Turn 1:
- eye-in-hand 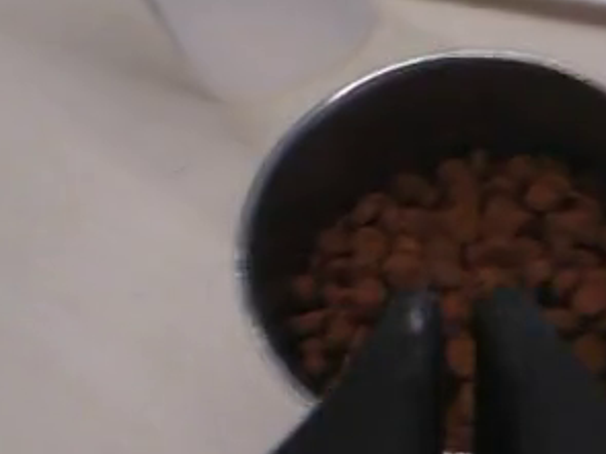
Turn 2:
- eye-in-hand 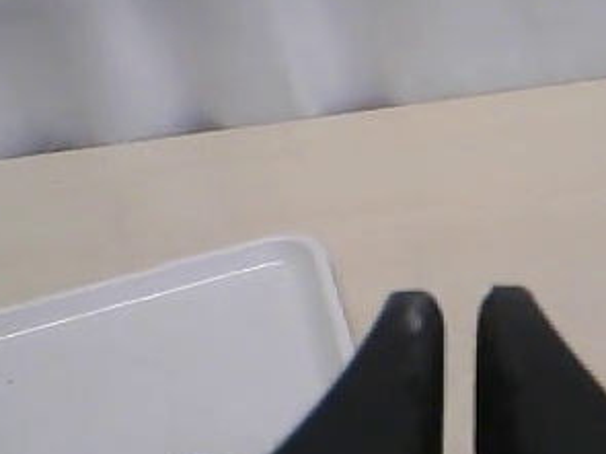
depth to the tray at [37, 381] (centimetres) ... 52.4
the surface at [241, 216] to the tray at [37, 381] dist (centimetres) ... 15.9
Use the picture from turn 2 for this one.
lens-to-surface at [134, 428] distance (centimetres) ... 47.7
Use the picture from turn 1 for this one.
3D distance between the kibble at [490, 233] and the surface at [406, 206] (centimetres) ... 2.2
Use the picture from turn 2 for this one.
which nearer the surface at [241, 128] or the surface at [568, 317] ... surface at [568, 317]
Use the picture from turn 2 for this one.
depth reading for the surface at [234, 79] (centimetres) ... 72.7
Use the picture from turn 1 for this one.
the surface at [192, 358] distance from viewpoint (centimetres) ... 26.4
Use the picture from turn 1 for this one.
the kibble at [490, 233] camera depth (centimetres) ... 20.2
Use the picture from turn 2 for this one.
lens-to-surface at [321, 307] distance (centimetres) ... 51.5
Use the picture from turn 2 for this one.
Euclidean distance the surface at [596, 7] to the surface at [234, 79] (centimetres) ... 25.9
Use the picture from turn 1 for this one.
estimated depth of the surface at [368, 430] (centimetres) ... 8.3
